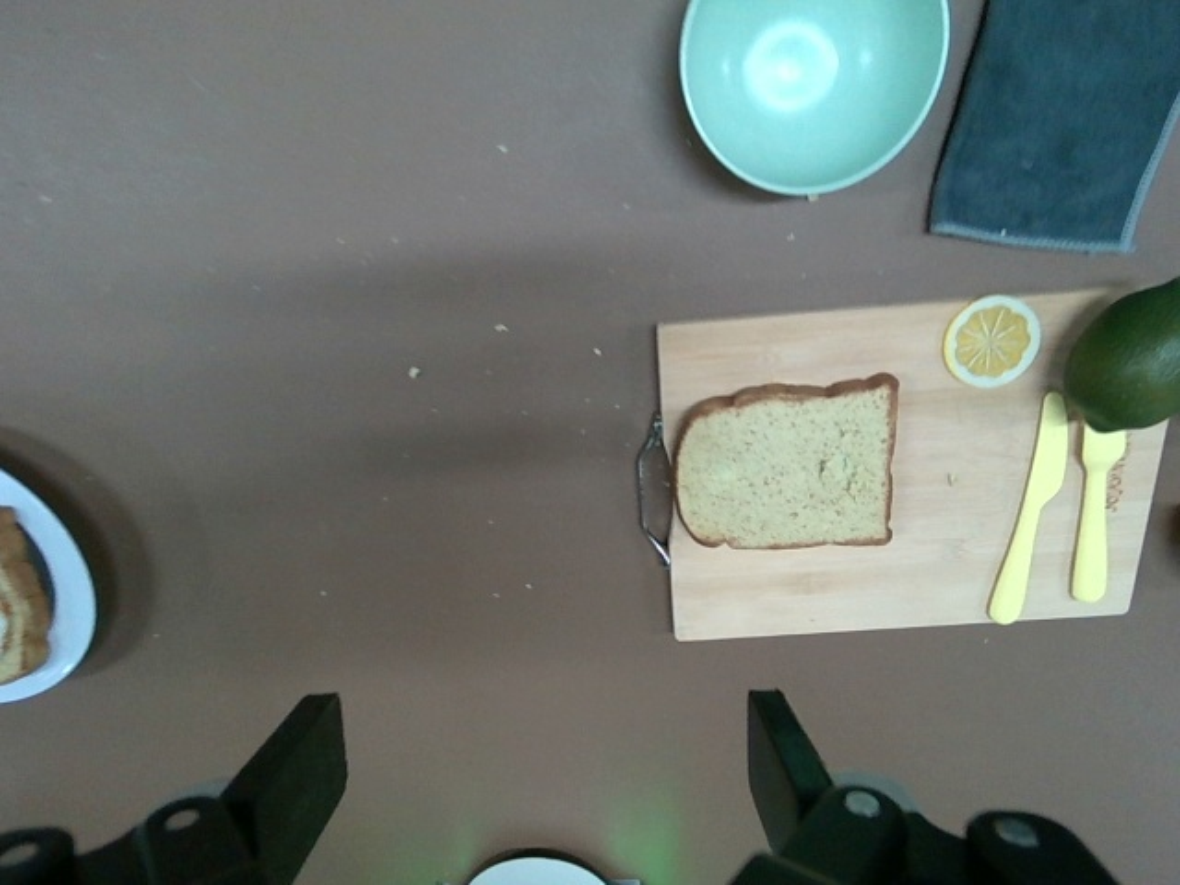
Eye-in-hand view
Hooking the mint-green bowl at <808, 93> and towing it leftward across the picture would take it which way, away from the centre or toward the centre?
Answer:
toward the centre
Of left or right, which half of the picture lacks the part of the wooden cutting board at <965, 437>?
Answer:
left
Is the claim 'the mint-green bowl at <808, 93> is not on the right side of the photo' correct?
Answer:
no
